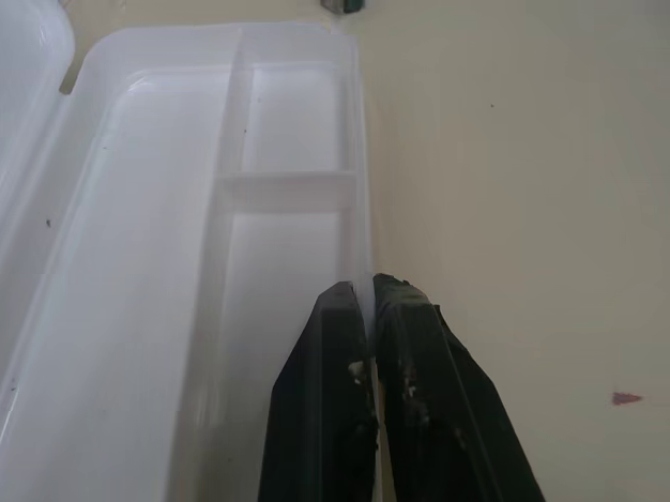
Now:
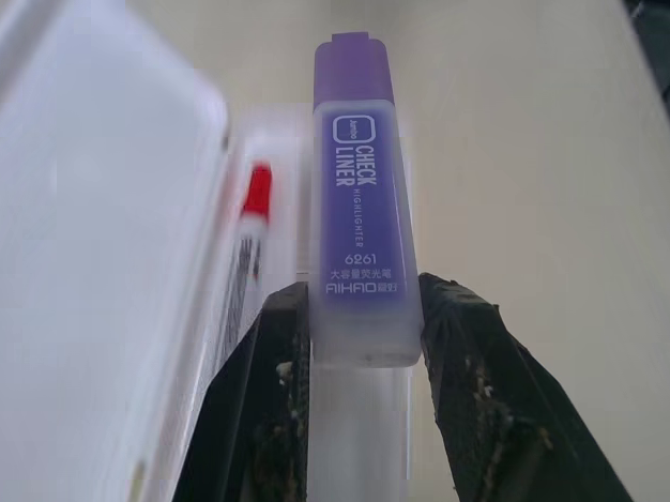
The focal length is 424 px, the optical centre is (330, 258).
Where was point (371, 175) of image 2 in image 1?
out of view
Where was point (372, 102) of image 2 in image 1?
moved
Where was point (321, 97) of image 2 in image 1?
moved
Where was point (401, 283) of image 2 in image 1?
moved
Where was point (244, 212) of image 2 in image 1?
moved
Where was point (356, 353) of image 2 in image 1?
moved
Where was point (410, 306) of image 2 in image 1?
moved
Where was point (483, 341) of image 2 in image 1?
on the gripper
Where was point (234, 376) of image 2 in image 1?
on the gripper
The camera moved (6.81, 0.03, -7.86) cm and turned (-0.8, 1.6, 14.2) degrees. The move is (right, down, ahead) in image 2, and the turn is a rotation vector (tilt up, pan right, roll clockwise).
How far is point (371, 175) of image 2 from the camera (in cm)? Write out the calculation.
Match in image 1: out of view, so can't triangulate
Estimated depth ≈ 10.4 cm
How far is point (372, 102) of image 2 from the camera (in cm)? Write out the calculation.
Match in image 1: it moved, so can't triangulate
Estimated depth ≈ 11.7 cm
